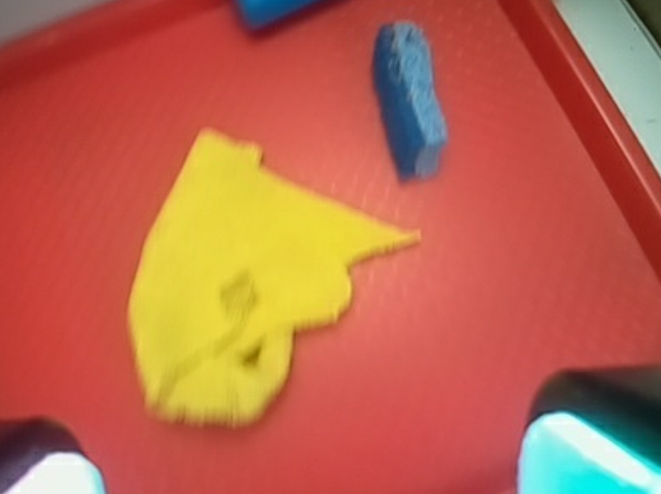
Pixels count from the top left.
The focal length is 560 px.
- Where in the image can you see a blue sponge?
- [410, 99]
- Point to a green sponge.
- not found
